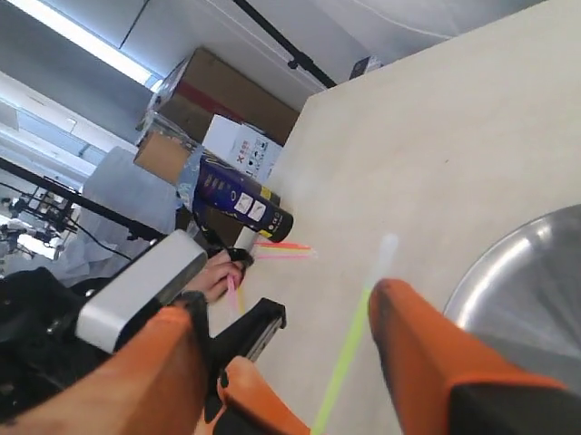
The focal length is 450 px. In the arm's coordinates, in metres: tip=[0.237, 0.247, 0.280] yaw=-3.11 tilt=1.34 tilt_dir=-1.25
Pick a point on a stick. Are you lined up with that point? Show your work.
Stick: at (349, 356)
Going straight down, the gripper lands: below the image
Gap right in the image ~ -0.217 m
Gap up in the image ~ 0.184 m
Image right, in the arm's axes = (cos(yaw), sin(yaw)) = (cos(-3.11), sin(-3.11)) = (-1.000, -0.032)
Image up, in the arm's axes = (-sin(yaw), cos(yaw)) = (0.032, -1.000)
Move = gap right * image right + gap up * image up = -0.217 * (-1.000, -0.032) + 0.184 * (0.032, -1.000) = (0.223, -0.177) m
Goal = tip + move = (0.237, 0.247) + (0.223, -0.177) = (0.460, 0.070) m
Length of the move = sqrt(0.223**2 + (-0.177)**2) = 0.285 m
Lined up (within 0.02 m)? 0.285 >= 0.02, so no
